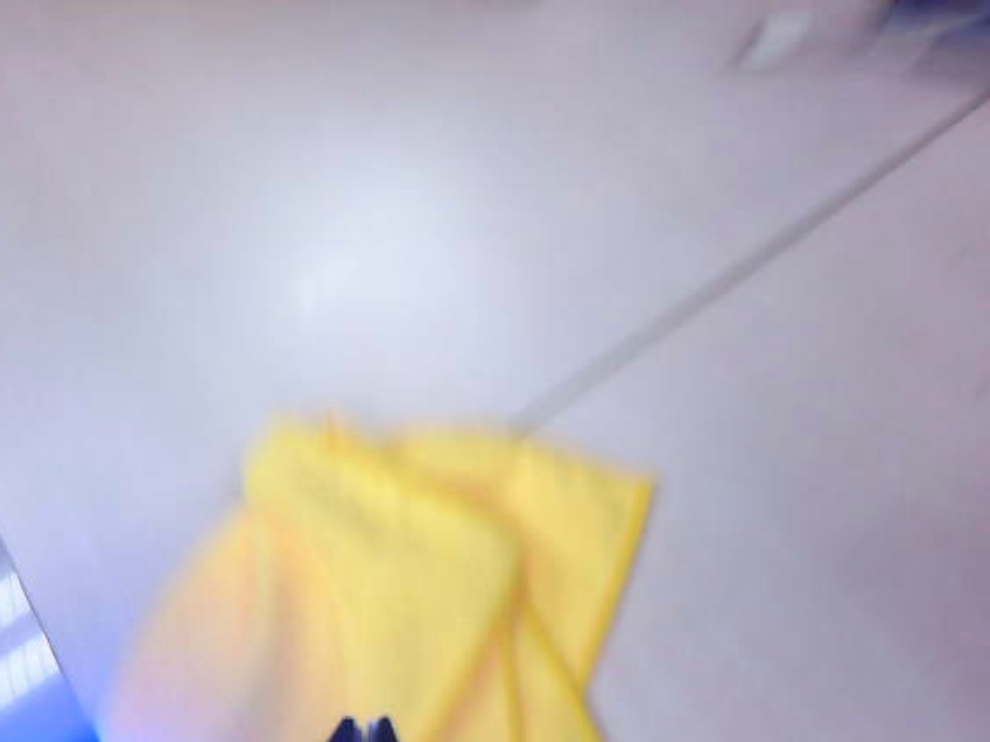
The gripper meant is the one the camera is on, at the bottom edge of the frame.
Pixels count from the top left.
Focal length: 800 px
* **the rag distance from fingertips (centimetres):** 20
